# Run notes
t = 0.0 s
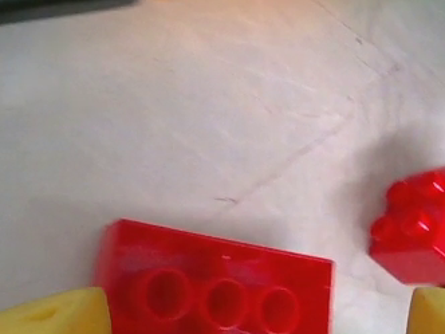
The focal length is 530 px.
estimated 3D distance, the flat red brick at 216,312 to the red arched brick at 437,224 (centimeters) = 8
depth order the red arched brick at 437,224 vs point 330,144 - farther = point 330,144
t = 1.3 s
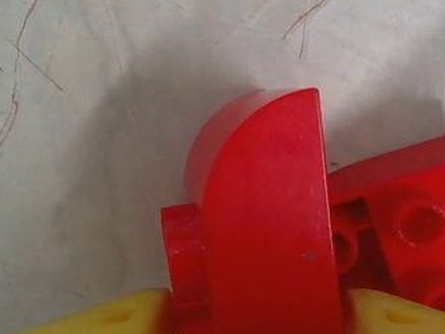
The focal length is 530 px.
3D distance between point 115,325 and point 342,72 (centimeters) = 7
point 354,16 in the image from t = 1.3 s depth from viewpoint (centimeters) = 11
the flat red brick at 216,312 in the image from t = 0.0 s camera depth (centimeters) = 14
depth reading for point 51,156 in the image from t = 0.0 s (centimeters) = 15
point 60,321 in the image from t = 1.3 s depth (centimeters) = 8
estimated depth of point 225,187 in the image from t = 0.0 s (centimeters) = 17
